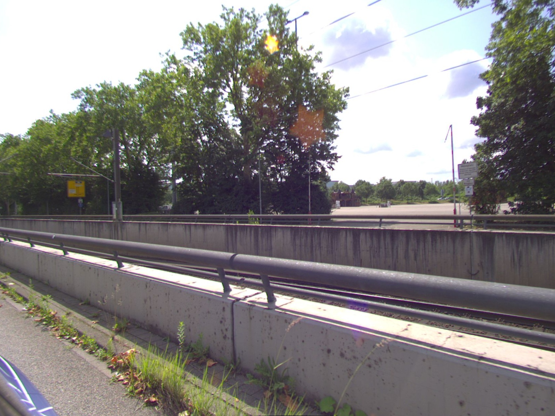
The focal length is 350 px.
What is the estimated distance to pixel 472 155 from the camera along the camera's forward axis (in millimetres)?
19117

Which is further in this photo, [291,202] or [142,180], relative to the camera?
[142,180]

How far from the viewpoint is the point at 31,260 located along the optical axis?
24.9ft

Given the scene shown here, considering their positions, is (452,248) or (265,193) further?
(265,193)

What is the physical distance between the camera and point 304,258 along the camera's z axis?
12.5 meters

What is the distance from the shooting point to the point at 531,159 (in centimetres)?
1669

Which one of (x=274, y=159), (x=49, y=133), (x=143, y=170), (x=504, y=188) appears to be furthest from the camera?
(x=49, y=133)

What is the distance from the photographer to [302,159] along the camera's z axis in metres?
25.6

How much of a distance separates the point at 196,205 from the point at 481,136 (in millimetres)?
28521

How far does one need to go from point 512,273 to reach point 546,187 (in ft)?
44.2

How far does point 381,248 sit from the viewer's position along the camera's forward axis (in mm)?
10385

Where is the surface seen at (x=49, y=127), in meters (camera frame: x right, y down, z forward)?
(-36.86, -12.74, 57.57)

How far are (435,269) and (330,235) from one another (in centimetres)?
353

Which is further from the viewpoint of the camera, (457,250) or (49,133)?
(49,133)

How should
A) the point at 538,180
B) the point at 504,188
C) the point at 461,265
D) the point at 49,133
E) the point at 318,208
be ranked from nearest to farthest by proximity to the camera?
the point at 461,265
the point at 538,180
the point at 504,188
the point at 318,208
the point at 49,133

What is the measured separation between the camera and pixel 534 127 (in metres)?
15.2

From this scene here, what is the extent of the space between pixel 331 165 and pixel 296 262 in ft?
52.1

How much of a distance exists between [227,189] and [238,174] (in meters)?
4.24

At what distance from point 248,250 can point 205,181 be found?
21.3m

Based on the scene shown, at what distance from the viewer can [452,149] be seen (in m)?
18.7

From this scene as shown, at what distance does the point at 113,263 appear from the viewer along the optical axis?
20494mm

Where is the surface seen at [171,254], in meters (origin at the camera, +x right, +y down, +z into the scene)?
(-5.68, 2.43, 18.81)

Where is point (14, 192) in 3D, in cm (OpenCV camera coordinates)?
(-5887, -333, 8015)
